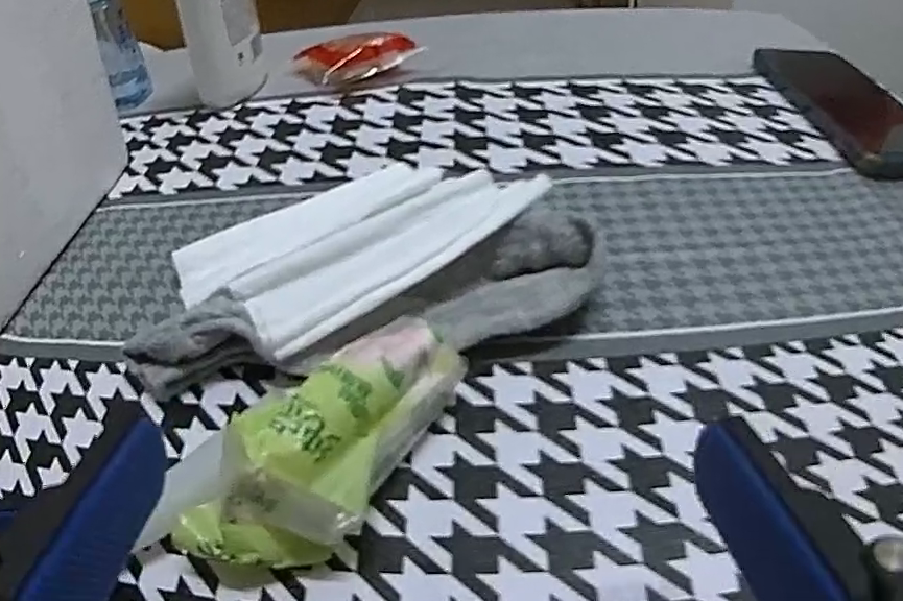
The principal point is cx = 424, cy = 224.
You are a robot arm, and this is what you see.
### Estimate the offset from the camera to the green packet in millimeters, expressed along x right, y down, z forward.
(-28, 52, 141)

